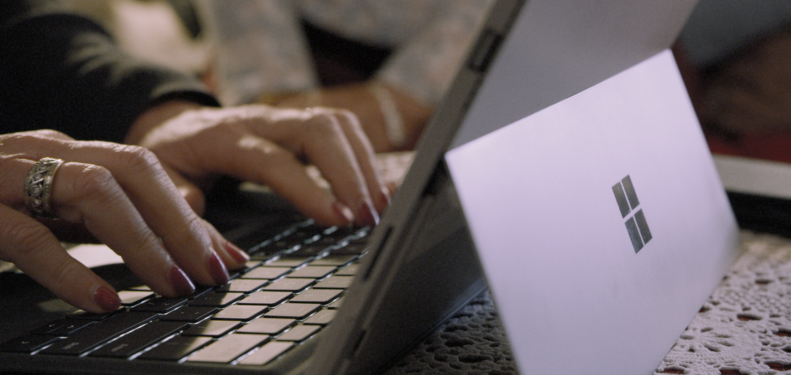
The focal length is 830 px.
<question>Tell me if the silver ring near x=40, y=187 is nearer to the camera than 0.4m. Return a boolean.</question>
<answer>True</answer>
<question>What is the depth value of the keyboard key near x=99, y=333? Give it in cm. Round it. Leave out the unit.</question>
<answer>24</answer>
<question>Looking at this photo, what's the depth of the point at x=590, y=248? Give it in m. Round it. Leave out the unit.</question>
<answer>0.21</answer>
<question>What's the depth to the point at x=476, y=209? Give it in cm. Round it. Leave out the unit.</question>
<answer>19</answer>
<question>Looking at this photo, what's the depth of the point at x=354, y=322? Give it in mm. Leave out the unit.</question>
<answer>195</answer>
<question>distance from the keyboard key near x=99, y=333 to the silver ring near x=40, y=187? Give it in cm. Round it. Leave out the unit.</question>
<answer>6</answer>
